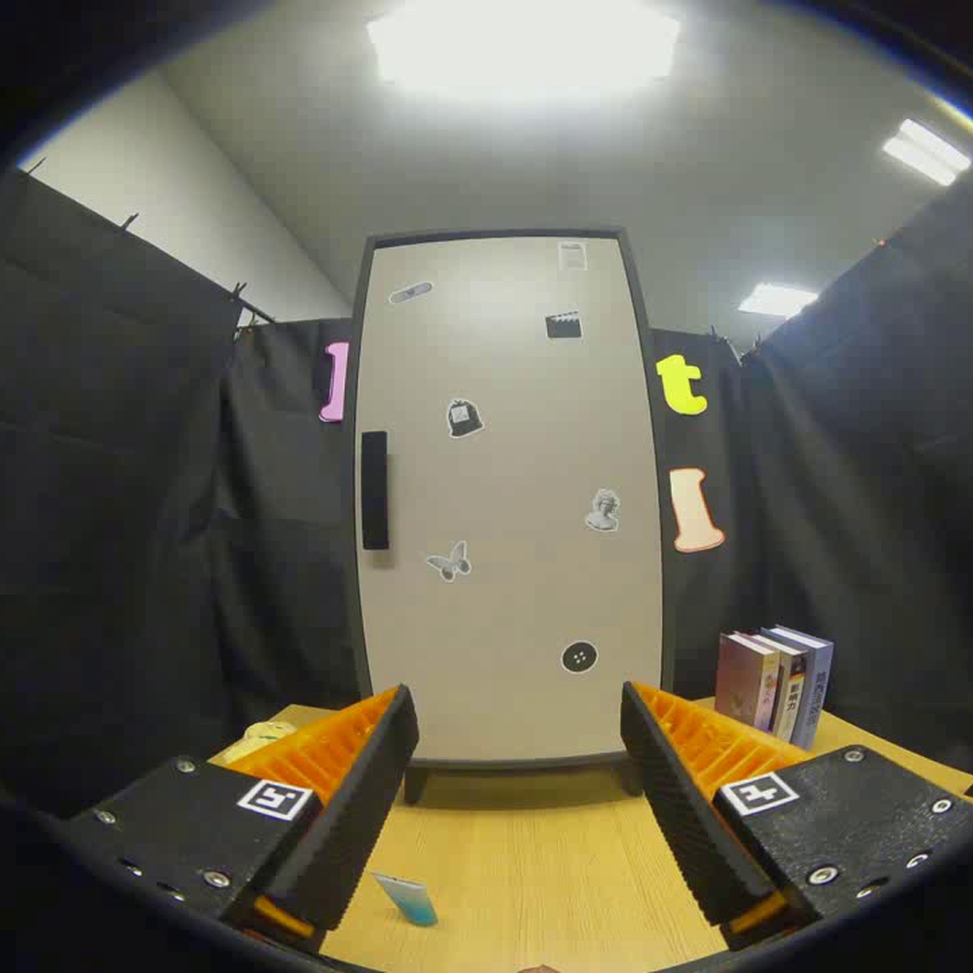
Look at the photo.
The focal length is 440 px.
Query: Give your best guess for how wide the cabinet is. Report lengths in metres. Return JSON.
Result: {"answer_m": 0.336}
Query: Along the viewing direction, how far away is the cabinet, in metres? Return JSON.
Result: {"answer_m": 0.475}
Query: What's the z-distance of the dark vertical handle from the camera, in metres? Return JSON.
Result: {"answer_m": 0.458}
